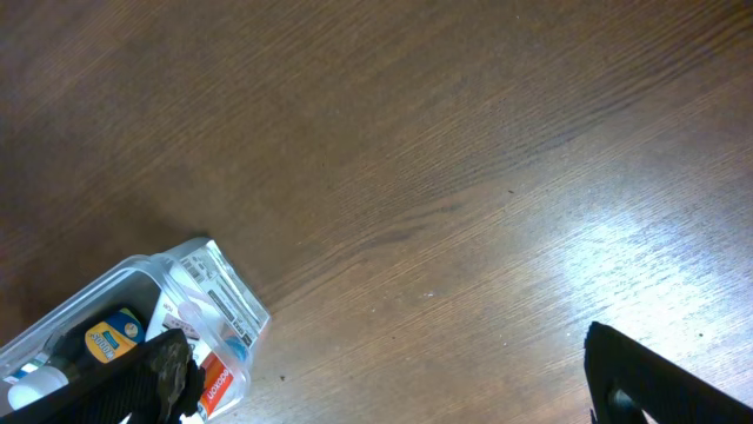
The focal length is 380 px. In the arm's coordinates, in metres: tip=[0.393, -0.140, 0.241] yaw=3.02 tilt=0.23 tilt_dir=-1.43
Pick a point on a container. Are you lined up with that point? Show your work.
Container: at (190, 275)
Spot straight below the gripper: (392, 192)
Gap right in the picture ≈ -0.155 m
Gap up in the picture ≈ -0.056 m
Picture right, in the arm's axes = (cos(yaw), sin(yaw)) = (cos(3.02), sin(3.02)) = (-0.993, 0.121)
Picture up, in the arm's axes = (-sin(yaw), cos(yaw)) = (-0.121, -0.993)
Move = gap right * picture right + gap up * picture up = -0.155 * (-0.993, 0.121) + (-0.056) * (-0.121, -0.993) = (0.161, 0.037) m
New position = tip + move = (0.393, -0.140) + (0.161, 0.037) = (0.554, -0.103) m
Distance to move = sqrt(0.161^2 + 0.037^2) = 0.165 m
Lined up (within 0.02 m)? 0.165 >= 0.02, so no
